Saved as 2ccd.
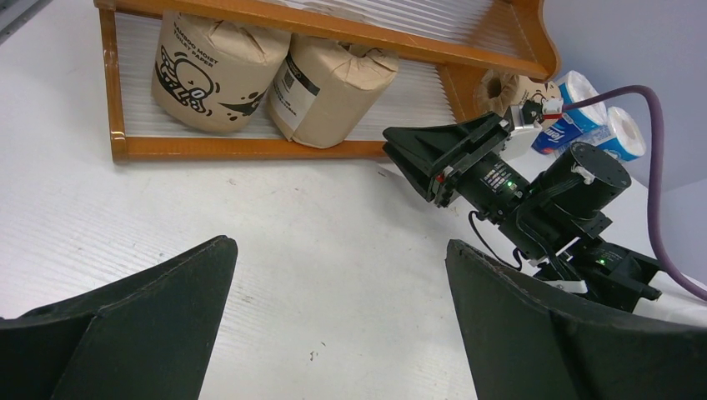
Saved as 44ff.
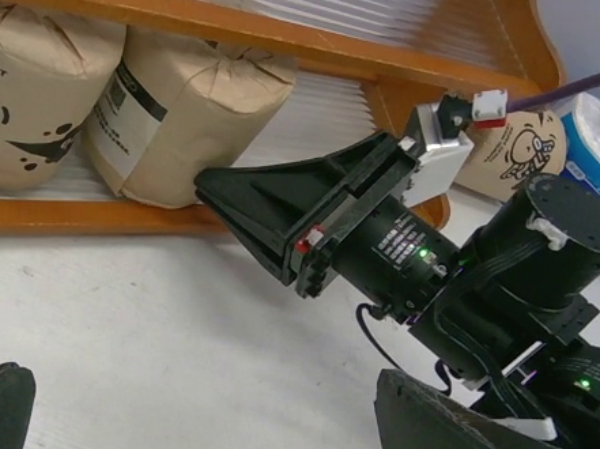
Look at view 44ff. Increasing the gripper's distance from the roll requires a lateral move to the right.
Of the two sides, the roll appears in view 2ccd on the left.
